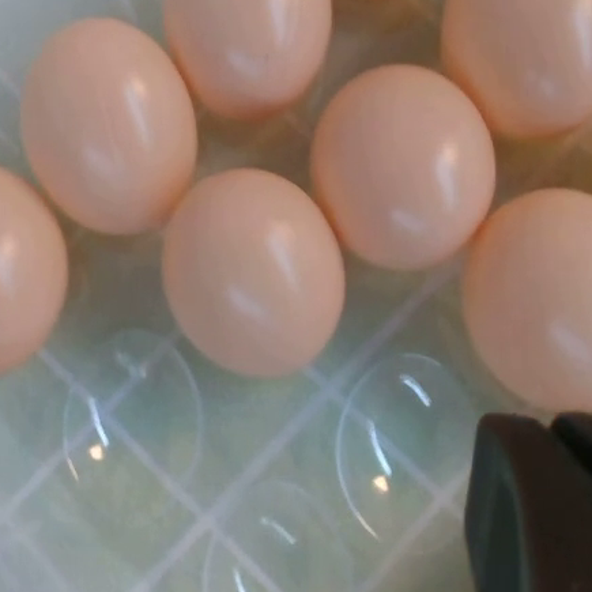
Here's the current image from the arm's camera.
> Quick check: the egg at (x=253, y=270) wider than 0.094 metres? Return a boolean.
False
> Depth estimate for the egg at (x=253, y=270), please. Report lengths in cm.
~17.8 centimetres
